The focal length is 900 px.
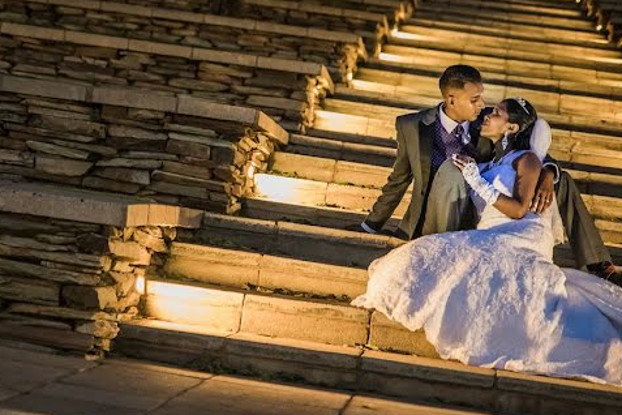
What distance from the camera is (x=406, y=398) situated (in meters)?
5.14

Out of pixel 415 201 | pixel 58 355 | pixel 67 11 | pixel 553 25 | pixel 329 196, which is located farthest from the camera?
pixel 553 25

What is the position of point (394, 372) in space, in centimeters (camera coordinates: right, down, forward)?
(47, 94, 517)

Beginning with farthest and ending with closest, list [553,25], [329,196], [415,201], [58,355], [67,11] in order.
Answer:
[553,25] → [67,11] → [329,196] → [415,201] → [58,355]

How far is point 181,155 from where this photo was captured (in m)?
6.58

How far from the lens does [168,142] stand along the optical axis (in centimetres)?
660

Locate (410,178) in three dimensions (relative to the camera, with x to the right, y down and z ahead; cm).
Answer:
(68, -20, 631)

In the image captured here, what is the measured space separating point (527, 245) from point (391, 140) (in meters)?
3.07

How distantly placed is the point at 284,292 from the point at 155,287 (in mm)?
844

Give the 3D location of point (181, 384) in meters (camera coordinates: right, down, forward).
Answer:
(-0.69, 0.95, 4.78)

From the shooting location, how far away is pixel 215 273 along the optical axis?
235 inches

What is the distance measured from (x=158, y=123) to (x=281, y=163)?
1.36 metres

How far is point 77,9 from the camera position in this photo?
10.5m

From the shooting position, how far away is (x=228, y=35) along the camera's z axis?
1042 cm

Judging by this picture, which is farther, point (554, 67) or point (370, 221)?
point (554, 67)

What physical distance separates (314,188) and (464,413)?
2794 mm

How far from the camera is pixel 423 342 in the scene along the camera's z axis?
18.1 feet

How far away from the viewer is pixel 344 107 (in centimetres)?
931

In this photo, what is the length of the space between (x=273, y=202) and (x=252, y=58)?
255cm

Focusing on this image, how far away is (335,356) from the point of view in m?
5.20

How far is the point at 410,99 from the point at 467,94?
3789 millimetres

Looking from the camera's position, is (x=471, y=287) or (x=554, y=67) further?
(x=554, y=67)

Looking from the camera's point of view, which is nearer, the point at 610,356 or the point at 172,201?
the point at 610,356
